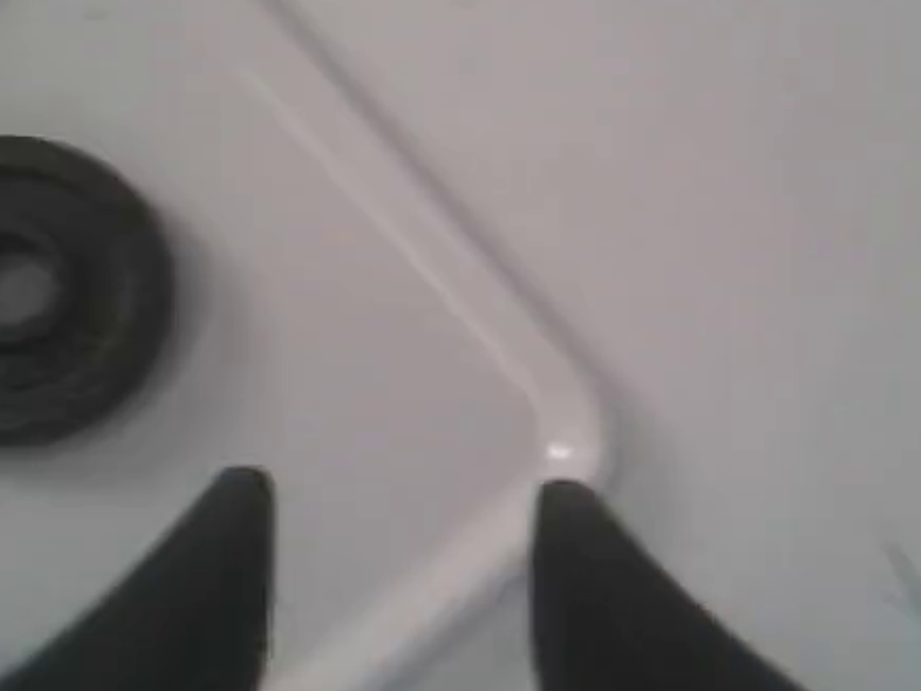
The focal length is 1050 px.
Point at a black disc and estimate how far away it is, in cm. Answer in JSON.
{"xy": [5, 291], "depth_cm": 31.9}
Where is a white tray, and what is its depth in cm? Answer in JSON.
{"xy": [354, 355], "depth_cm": 33.7}
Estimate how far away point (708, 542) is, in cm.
31.7
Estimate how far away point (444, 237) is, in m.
0.354
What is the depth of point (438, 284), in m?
0.347
